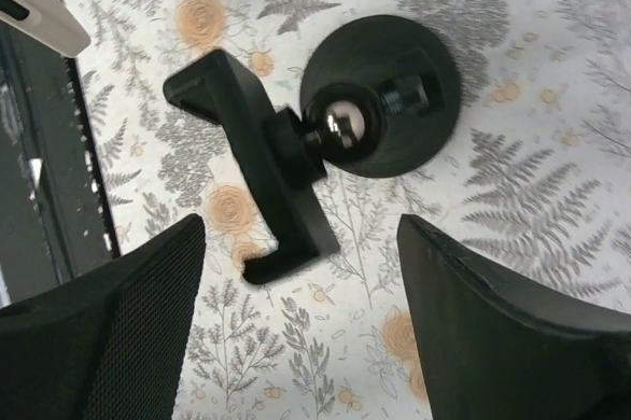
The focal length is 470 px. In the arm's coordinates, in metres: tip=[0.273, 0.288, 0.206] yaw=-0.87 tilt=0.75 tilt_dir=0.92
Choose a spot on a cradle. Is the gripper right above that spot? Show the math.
Cradle: pixel (258, 145)
Where the gripper would land: (302, 224)
Gap right in the picture ≈ -0.009 m
Gap up in the picture ≈ 0.026 m
Picture right, in the arm's axes = (cos(yaw), sin(yaw)) = (cos(-0.87), sin(-0.87)) = (0.645, -0.764)
Picture up, in the arm's axes = (-sin(yaw), cos(yaw)) = (0.764, 0.645)
Move = gap right × picture right + gap up × picture up = -0.009 × (0.645, -0.764) + 0.026 × (0.764, 0.645) = (0.014, 0.024) m
New position = tip + move = (0.273, 0.288) + (0.014, 0.024) = (0.287, 0.312) m
Length of the move = √(0.014² + 0.024²) = 0.028 m
Lined up (within 0.02 m)? 0.028 ≥ 0.02, so no
